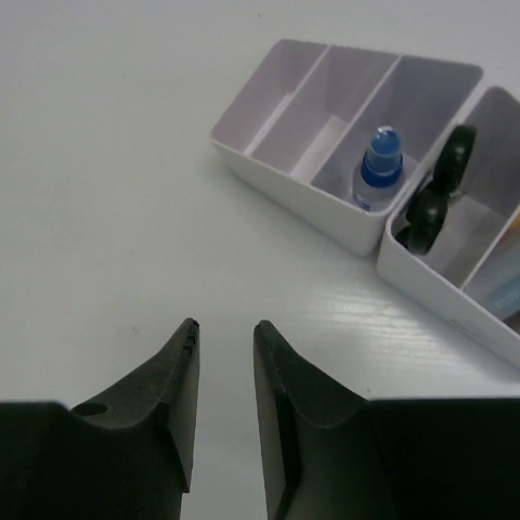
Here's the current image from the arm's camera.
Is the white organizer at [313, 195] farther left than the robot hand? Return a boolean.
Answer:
false
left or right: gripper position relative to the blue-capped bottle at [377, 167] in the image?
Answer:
left
